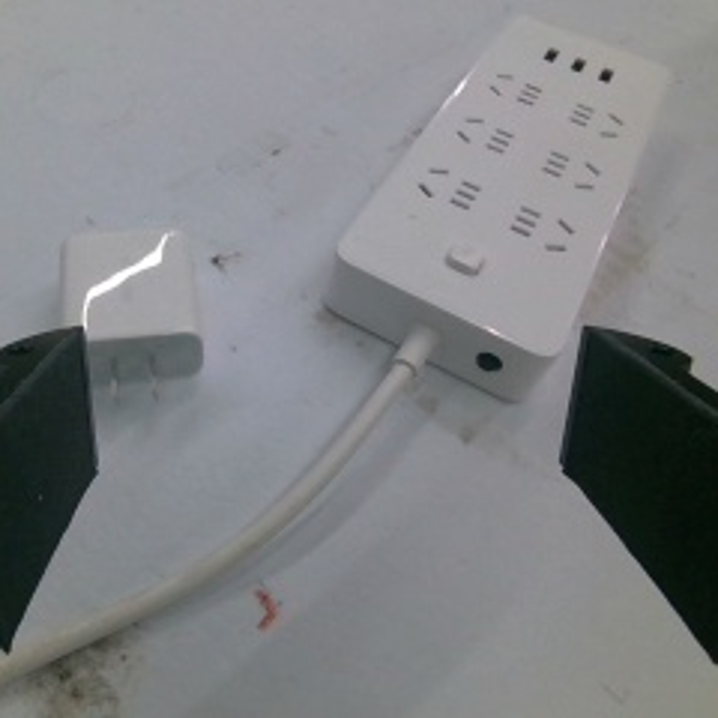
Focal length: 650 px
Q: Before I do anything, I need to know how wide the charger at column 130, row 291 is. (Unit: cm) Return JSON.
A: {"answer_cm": 4.3}
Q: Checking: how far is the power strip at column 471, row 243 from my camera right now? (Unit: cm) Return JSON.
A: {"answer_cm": 24.1}
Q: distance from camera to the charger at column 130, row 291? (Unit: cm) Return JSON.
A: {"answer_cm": 22.0}
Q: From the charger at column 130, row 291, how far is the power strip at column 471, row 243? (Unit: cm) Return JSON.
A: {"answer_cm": 12.6}
